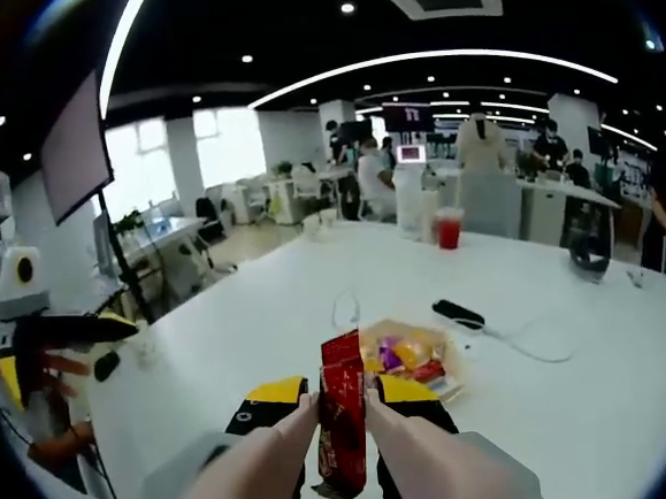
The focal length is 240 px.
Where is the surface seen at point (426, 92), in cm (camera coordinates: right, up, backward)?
(233.0, 410.4, -500.7)

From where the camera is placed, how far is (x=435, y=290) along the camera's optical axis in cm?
53.1

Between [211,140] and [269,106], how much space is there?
1823mm

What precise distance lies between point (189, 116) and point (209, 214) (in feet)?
10.969

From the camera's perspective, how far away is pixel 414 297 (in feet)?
1.713

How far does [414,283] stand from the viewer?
0.575 m

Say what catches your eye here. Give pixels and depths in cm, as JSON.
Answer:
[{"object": "tray", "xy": [410, 360], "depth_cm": 33.4}]

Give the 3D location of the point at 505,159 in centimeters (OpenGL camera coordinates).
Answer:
(155.3, 85.7, -170.6)

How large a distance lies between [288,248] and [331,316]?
46.9 centimetres

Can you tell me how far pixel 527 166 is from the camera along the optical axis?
202.6 cm

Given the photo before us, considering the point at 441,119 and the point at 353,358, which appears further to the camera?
the point at 441,119

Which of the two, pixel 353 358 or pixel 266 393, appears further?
pixel 353 358

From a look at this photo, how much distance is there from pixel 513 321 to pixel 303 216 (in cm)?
384.7

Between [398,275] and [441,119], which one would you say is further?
[441,119]

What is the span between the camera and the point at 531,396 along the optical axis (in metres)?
0.221

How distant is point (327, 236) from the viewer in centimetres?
97.8

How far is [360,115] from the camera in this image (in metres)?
5.831

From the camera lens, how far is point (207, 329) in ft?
1.657
